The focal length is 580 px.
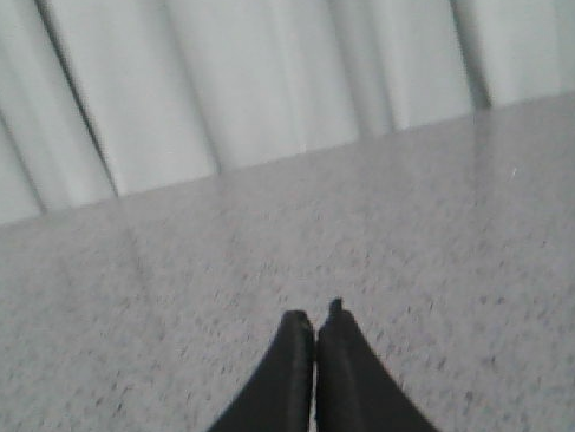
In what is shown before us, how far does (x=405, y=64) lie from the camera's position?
598 mm

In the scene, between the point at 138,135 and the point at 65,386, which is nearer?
the point at 65,386

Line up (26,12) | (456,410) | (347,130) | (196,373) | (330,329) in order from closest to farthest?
(330,329), (456,410), (196,373), (26,12), (347,130)

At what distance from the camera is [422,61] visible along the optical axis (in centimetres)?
60.4

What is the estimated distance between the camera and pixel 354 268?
35.7 cm

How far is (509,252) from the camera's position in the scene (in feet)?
1.099

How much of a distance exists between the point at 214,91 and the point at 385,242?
0.994 feet

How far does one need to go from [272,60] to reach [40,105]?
0.220 metres

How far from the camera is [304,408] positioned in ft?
0.263

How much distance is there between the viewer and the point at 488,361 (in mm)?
253

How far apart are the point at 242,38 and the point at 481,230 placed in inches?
12.96

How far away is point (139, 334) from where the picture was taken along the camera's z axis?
0.341 metres

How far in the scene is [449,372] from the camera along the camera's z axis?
0.828 ft

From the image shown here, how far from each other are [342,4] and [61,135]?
30.8 centimetres

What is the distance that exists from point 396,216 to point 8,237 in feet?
1.174

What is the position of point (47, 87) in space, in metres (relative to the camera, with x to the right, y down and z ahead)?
(-0.219, -0.118, 0.544)

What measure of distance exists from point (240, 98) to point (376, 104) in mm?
149

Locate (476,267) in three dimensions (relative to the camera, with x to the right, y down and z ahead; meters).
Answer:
(0.107, 0.029, 0.327)

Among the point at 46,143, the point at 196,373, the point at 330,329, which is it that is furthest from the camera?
the point at 46,143

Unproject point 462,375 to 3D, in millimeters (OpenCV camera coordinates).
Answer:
(74, 68, 249)

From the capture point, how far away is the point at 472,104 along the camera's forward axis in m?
0.652

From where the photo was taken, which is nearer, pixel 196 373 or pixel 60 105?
pixel 196 373

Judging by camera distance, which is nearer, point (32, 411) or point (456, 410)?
point (456, 410)
